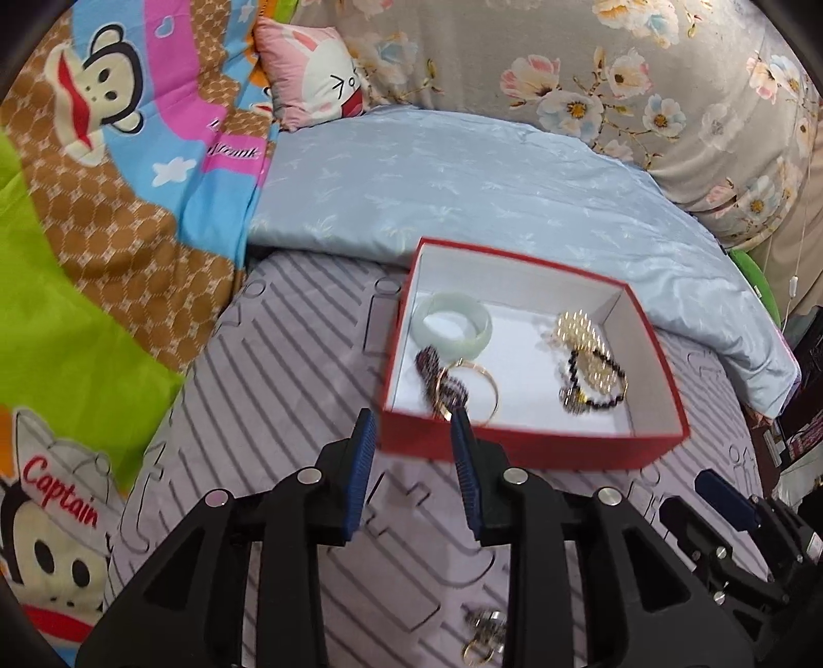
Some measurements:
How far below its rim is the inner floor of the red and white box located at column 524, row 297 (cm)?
~6.4 cm.

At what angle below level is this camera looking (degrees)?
~48°.

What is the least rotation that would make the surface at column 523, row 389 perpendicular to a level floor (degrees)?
~90°.

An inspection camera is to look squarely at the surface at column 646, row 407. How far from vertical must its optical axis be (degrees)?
~88°.

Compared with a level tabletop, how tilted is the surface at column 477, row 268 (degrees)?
~87°.

